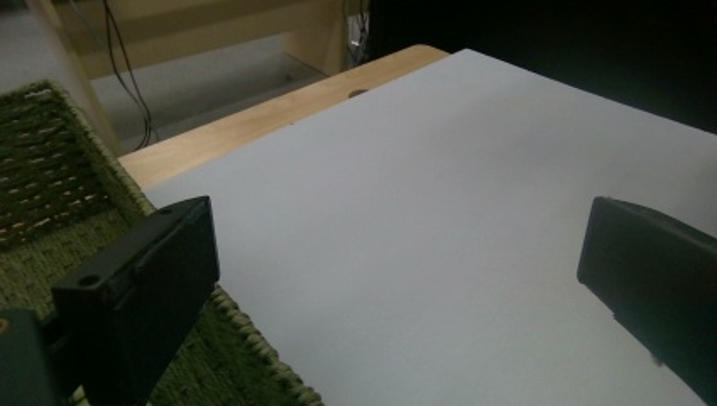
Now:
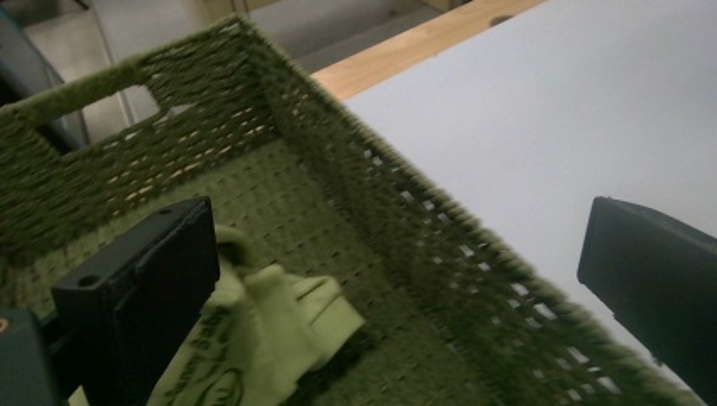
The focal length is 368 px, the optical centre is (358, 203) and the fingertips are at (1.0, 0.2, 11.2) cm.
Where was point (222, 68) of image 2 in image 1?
[30, 135]
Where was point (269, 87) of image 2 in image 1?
[91, 155]
